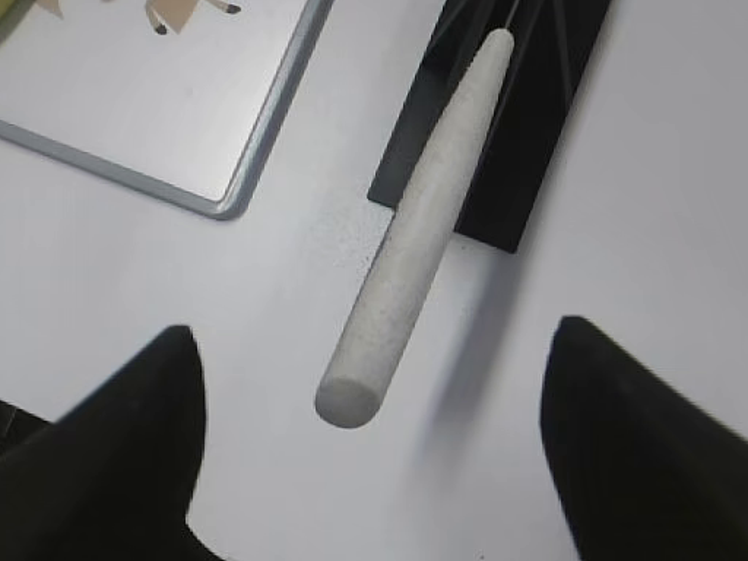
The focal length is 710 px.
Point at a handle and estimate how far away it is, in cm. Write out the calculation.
Pixel: (382, 322)
Opposite edges: (337, 426), (507, 31)
Apparent size = √((507 - 337)² + (426 - 31)²) = 430 px
Physical size ≈ 13.3 cm
Depth = focal length × physical size / apparent size = 710 × 13.3 / 430 = 22.0 cm
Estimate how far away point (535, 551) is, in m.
0.333
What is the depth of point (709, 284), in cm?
34.4
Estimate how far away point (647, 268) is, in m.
0.347
